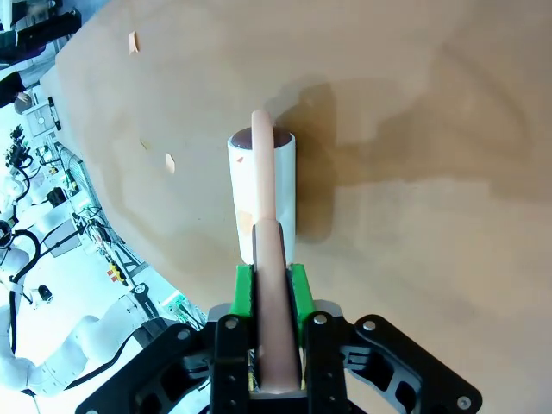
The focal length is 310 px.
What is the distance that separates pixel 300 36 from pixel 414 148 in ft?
0.313

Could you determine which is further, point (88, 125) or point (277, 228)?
point (88, 125)

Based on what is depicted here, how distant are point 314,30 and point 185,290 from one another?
571mm

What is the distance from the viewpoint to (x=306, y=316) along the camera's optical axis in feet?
0.387

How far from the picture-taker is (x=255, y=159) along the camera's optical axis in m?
0.160

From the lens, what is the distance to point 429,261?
182mm

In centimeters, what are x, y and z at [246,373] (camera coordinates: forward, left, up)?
(9.0, 1.0, -5.0)

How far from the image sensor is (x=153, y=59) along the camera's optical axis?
0.294 m

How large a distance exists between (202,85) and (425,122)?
0.195 meters

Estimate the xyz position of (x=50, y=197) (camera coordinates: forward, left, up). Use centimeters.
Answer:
(229.4, 203.4, 14.9)

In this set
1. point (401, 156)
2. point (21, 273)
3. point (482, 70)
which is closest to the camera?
point (482, 70)

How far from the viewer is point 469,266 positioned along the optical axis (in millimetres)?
162

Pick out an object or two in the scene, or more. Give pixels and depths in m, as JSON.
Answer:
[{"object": "scraps", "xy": [132, 40], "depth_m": 0.307}, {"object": "roll", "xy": [242, 190], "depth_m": 0.185}, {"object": "handle", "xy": [270, 260], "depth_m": 0.153}]

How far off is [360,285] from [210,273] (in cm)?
28.0

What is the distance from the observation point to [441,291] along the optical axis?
185 mm

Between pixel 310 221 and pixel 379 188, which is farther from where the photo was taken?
pixel 310 221

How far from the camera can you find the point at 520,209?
125 millimetres

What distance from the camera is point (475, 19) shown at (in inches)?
3.94
